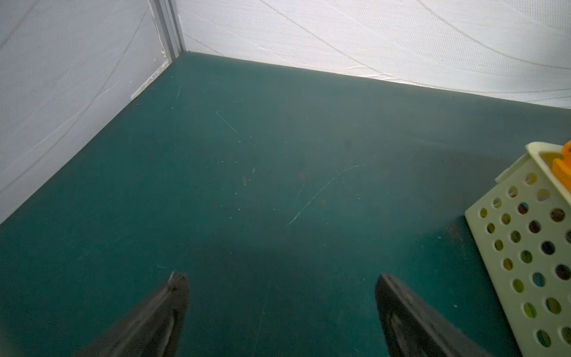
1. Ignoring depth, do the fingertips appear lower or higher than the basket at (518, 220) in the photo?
Lower.
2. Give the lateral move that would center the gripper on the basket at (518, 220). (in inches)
7.1 to the right
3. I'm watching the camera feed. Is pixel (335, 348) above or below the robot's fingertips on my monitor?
Below.
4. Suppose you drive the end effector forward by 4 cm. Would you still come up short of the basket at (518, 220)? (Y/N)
Y.
